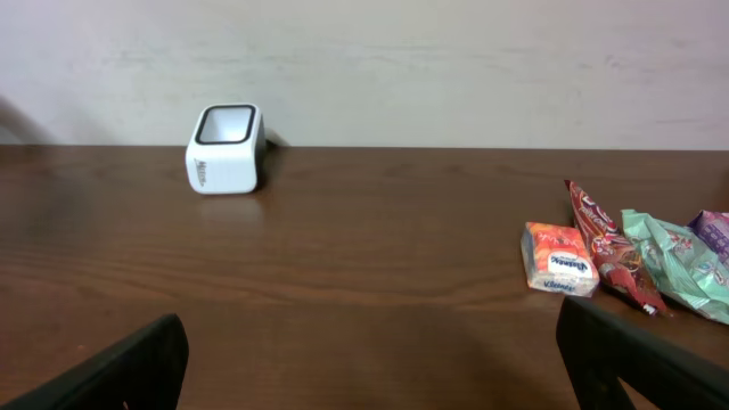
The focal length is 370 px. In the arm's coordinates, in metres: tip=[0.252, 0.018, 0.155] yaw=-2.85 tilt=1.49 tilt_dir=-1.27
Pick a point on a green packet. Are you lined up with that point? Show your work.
Green packet: pixel (672, 262)
Going straight down, the gripper lands: below the image
Offset right in the image ≈ 0.246 m
Offset up in the image ≈ 0.170 m
Image right, in the arm's axes = (cos(yaw), sin(yaw)) = (cos(-2.85), sin(-2.85)) = (-0.958, -0.287)
Image up, in the arm's axes = (-sin(yaw), cos(yaw)) = (0.287, -0.958)
Move = offset right × image right + offset up × image up = 0.246 × (-0.958, -0.287) + 0.170 × (0.287, -0.958) = (-0.187, -0.233) m
Goal = tip + move = (0.252, 0.018) + (-0.187, -0.233) = (0.065, -0.215) m
Distance to move = √((-0.187)² + (-0.233)²) = 0.299 m
Lined up (within 0.02 m)? 0.299 ≥ 0.02, so no
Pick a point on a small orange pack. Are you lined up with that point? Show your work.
Small orange pack: pixel (558, 259)
Going straight down, the gripper lands: below the image
Offset right in the image ≈ 0.171 m
Offset up in the image ≈ 0.197 m
Image right, in the arm's axes = (cos(yaw), sin(yaw)) = (cos(-2.85), sin(-2.85)) = (-0.958, -0.287)
Image up, in the arm's axes = (-sin(yaw), cos(yaw)) = (0.287, -0.958)
Move = offset right × image right + offset up × image up = 0.171 × (-0.958, -0.287) + 0.197 × (0.287, -0.958) = (-0.107, -0.238) m
Goal = tip + move = (0.252, 0.018) + (-0.107, -0.238) = (0.145, -0.220) m
Distance to move = √((-0.107)² + (-0.238)²) = 0.261 m
Lined up (within 0.02 m)? 0.261 ≥ 0.02, so no
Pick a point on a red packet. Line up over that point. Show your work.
Red packet: pixel (604, 242)
Going straight down, the gripper lands: below the image
Offset right in the image ≈ 0.239 m
Offset up in the image ≈ 0.238 m
Image right, in the arm's axes = (cos(yaw), sin(yaw)) = (cos(-2.85), sin(-2.85)) = (-0.958, -0.287)
Image up, in the arm's axes = (-sin(yaw), cos(yaw)) = (0.287, -0.958)
Move = offset right × image right + offset up × image up = 0.239 × (-0.958, -0.287) + 0.238 × (0.287, -0.958) = (-0.161, -0.297) m
Goal = tip + move = (0.252, 0.018) + (-0.161, -0.297) = (0.091, -0.279) m
Distance to move = √((-0.161)² + (-0.297)²) = 0.338 m
Lined up to begin with (within 0.02 m)? 0.338 ≥ 0.02, so no
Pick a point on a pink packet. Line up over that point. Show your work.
Pink packet: pixel (717, 232)
Going straight down, the gripper lands: below the image
Offset right in the image ≈ 0.310 m
Offset up in the image ≈ 0.207 m
Image right, in the arm's axes = (cos(yaw), sin(yaw)) = (cos(-2.85), sin(-2.85)) = (-0.958, -0.287)
Image up, in the arm's axes = (-sin(yaw), cos(yaw)) = (0.287, -0.958)
Move = offset right × image right + offset up × image up = 0.310 × (-0.958, -0.287) + 0.207 × (0.287, -0.958) = (-0.238, -0.287) m
Goal = tip + move = (0.252, 0.018) + (-0.238, -0.287) = (0.014, -0.269) m
Distance to move = √((-0.238)² + (-0.287)²) = 0.373 m
Lined up to begin with (within 0.02 m)? 0.373 ≥ 0.02, so no
